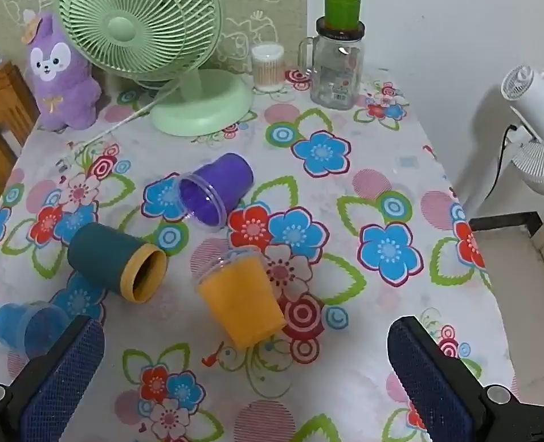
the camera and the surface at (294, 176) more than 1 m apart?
No.
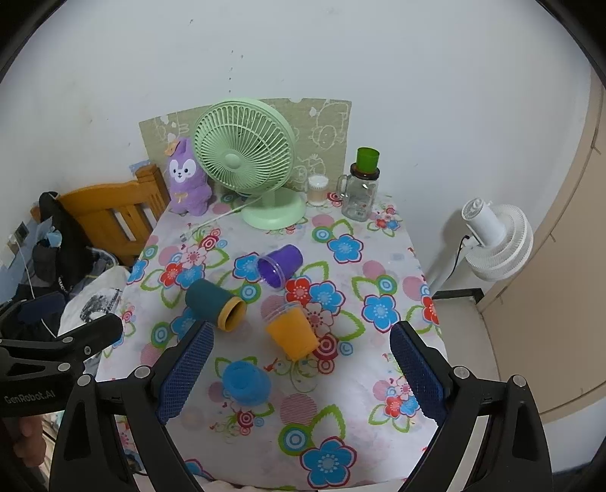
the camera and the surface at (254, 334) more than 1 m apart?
No.
